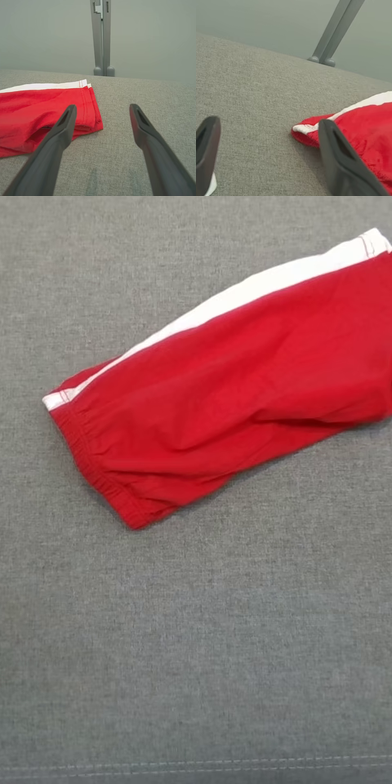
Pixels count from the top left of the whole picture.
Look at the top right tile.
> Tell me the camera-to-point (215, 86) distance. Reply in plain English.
261 millimetres.
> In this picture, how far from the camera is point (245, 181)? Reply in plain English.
The camera is 190 millimetres from point (245, 181).
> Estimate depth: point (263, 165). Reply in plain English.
Approximately 209 millimetres.
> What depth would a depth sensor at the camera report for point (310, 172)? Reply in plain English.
224 millimetres or so.
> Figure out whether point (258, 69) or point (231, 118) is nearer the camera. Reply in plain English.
Should be point (231, 118).
